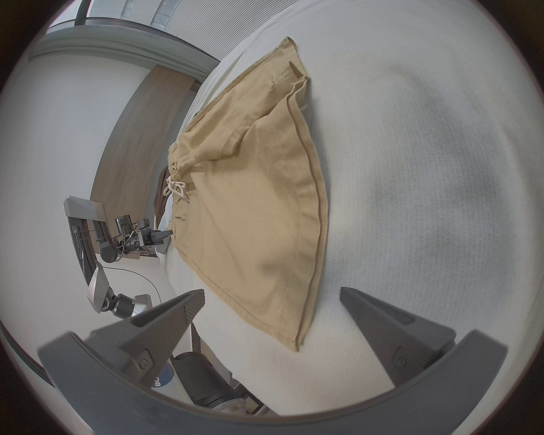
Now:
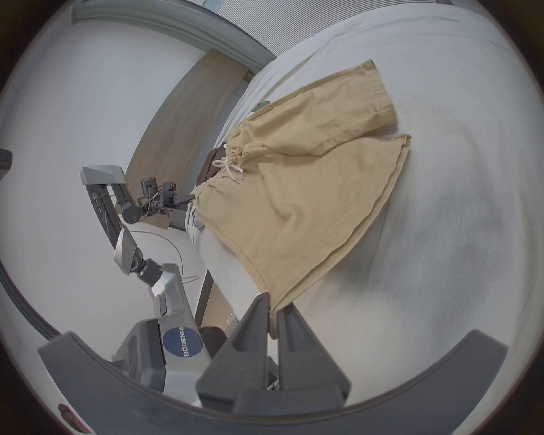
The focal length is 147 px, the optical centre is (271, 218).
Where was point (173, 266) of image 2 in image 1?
[144, 297]
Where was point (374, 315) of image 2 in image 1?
[312, 342]
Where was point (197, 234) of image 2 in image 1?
[164, 259]
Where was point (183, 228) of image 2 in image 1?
[154, 255]
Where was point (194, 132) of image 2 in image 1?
[147, 154]
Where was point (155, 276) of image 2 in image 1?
[129, 310]
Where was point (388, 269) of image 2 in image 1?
[317, 284]
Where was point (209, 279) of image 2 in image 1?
hidden
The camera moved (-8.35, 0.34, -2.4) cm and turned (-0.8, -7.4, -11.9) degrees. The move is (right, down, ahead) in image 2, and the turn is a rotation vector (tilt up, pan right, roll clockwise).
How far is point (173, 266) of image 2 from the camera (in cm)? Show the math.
In image 1: (144, 297)
Lens distortion: too large to triangulate
Depth by eye ≈ 47.1 cm
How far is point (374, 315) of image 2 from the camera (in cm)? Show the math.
In image 1: (312, 342)
Lens distortion: too large to triangulate
Depth by eye ≈ 11.6 cm
